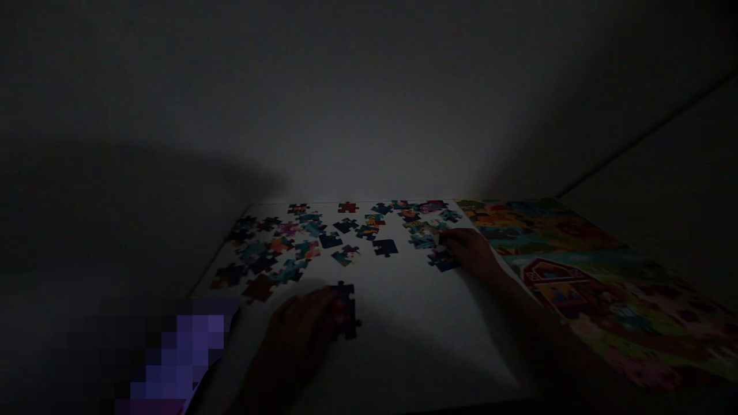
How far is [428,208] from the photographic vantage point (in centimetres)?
49.2

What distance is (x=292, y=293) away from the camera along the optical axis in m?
0.294

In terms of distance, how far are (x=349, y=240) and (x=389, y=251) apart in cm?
9.0

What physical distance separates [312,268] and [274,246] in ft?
0.365

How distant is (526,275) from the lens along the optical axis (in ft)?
1.118

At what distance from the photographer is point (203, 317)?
0.275 meters

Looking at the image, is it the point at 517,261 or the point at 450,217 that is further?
the point at 450,217

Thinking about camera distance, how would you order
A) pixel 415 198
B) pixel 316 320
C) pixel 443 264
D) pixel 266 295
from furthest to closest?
pixel 415 198
pixel 443 264
pixel 266 295
pixel 316 320

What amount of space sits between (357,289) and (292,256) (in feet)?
0.502

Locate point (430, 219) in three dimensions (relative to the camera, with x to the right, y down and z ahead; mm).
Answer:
(164, 37, 458)

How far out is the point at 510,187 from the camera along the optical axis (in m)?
0.540

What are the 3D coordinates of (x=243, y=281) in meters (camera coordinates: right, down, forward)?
(-0.216, 0.172, 0.316)

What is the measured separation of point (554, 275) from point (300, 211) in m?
0.570

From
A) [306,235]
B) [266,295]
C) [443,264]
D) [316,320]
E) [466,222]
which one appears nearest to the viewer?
[316,320]

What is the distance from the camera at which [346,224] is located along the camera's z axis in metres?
0.434

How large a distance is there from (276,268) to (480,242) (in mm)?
397

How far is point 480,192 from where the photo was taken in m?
0.537

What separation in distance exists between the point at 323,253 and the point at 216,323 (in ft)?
0.672

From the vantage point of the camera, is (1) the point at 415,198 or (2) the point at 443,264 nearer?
(2) the point at 443,264

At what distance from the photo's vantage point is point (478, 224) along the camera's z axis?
0.449 m

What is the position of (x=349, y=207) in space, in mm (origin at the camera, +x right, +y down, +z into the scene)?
(-45, -2, 485)

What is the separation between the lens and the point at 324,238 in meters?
0.397

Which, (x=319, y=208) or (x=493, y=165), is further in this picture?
(x=493, y=165)
